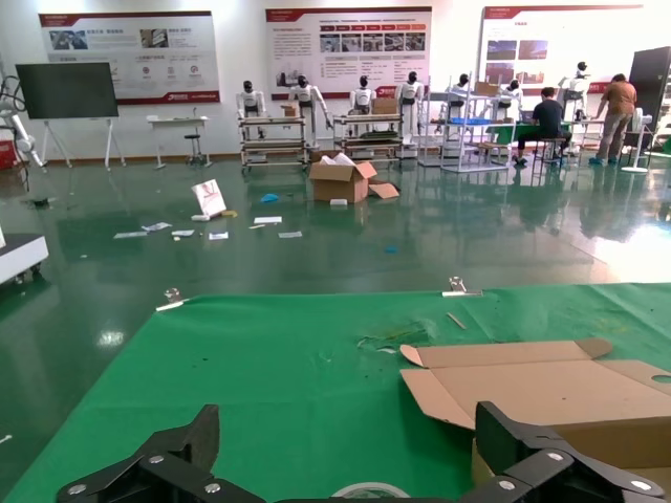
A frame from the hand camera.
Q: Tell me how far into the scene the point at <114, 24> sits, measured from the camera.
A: 17.1 ft
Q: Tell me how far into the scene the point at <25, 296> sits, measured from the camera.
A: 7.6 ft
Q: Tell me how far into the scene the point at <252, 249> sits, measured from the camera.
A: 10.0 ft
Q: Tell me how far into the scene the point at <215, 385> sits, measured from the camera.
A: 1.9 ft
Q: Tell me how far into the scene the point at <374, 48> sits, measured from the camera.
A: 18.5 ft
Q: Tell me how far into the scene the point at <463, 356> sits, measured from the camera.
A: 2.0 ft
